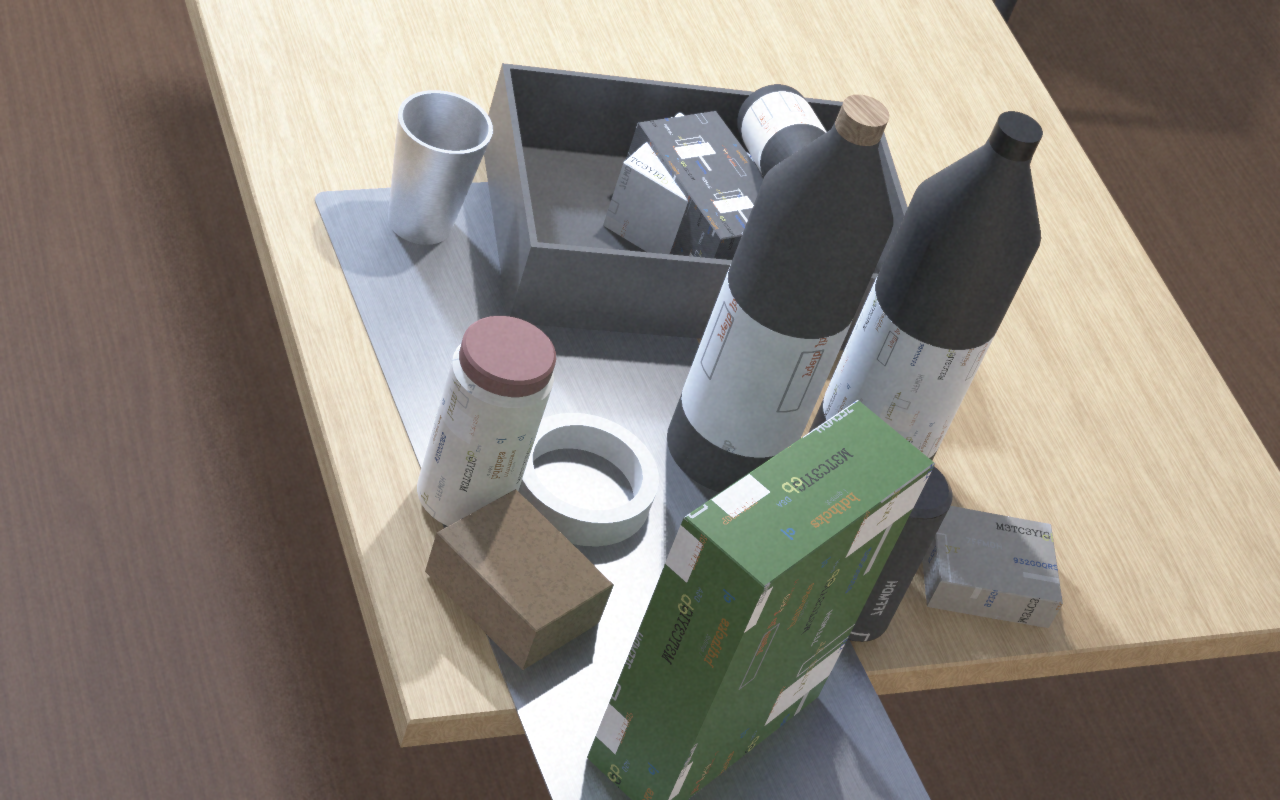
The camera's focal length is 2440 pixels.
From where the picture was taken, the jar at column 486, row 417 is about 5 ft away.
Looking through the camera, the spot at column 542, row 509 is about 5 ft away.
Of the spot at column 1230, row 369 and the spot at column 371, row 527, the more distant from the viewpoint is the spot at column 1230, row 369.
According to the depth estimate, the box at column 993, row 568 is 5 ft from the camera.
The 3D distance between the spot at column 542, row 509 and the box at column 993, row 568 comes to 1 ft.
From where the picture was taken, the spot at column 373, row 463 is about 5 ft away.
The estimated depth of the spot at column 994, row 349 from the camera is 6 ft.
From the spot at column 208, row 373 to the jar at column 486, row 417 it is 5 ft.
